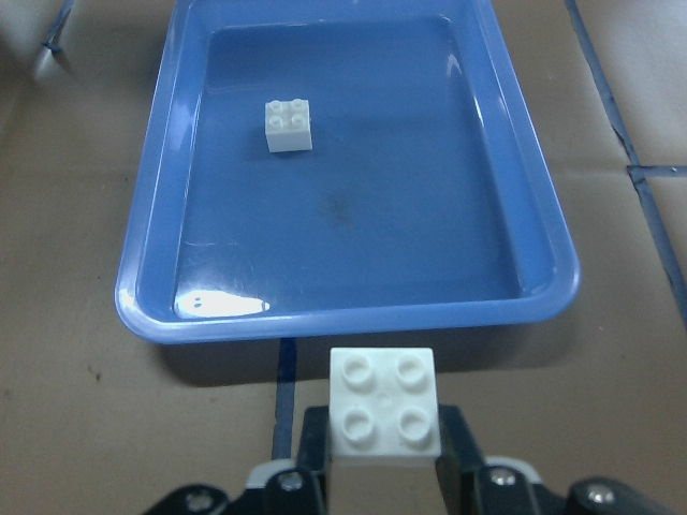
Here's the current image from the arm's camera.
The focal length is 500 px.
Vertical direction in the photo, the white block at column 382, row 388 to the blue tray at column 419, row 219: up.
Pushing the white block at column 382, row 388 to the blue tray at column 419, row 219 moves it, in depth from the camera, farther
